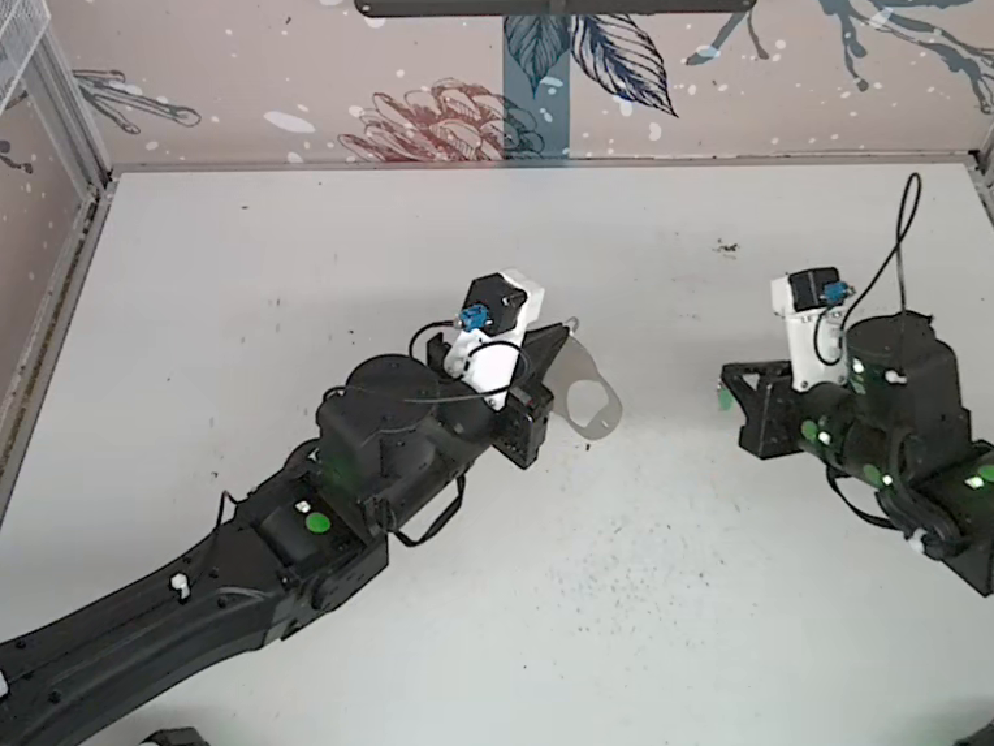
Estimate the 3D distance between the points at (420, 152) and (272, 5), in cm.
28.6
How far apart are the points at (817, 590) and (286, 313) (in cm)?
63.8
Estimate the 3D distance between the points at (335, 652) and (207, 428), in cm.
28.2
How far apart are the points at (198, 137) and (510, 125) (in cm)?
41.8
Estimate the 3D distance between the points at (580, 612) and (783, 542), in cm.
21.2
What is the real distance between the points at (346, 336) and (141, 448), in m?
0.25
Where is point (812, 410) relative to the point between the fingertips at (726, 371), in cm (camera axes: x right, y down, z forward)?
3.7, 1.4, -11.6
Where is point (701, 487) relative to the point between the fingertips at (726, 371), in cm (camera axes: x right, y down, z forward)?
0.6, 13.4, 12.7
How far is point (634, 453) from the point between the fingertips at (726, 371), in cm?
19.3
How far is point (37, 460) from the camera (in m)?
0.99
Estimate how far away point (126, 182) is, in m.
1.26
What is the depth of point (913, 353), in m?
0.61
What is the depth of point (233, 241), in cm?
118.8
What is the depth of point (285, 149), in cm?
128.1
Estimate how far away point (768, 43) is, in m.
1.17
